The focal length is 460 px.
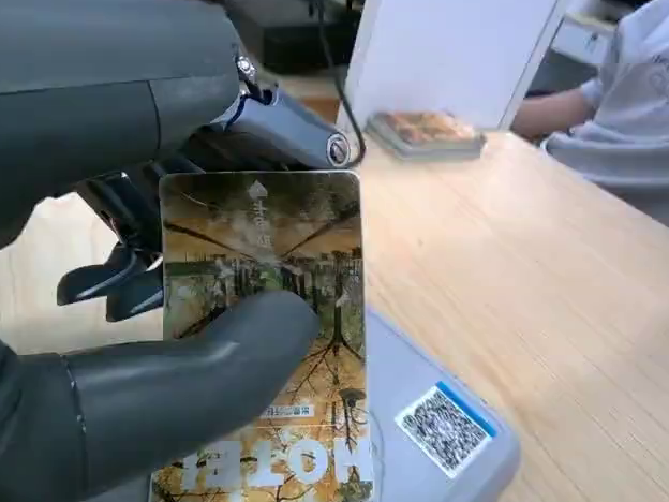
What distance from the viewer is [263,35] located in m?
0.42

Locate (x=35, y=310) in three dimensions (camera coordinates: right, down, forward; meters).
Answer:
(-0.113, 0.022, 0.166)

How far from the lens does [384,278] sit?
0.768ft

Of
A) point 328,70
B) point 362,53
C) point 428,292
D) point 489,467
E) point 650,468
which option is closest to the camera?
point 489,467

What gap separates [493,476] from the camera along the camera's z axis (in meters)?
0.13

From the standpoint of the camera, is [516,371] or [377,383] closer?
[377,383]

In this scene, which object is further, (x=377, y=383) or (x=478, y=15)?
(x=478, y=15)

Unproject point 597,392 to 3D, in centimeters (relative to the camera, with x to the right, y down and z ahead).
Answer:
(11.4, 6.1, 20.5)

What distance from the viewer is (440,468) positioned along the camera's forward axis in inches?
4.88

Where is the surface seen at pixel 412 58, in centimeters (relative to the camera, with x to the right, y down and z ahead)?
(6.1, -15.4, 37.1)

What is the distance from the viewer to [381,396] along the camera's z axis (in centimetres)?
13.8

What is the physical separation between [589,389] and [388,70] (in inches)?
10.61

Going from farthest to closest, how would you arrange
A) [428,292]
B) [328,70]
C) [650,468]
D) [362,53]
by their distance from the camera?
[328,70] → [362,53] → [428,292] → [650,468]

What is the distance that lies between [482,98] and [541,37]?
0.239 feet

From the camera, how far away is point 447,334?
0.694 ft

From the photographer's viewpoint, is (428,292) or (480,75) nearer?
(428,292)

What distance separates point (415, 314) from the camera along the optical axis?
0.711ft

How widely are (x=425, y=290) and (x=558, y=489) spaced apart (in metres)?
0.10

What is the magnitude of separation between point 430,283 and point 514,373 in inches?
2.38

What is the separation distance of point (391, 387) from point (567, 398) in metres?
0.10

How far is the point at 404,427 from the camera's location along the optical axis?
13.2 cm

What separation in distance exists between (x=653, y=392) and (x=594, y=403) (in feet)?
0.13

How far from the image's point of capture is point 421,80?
15.37 inches
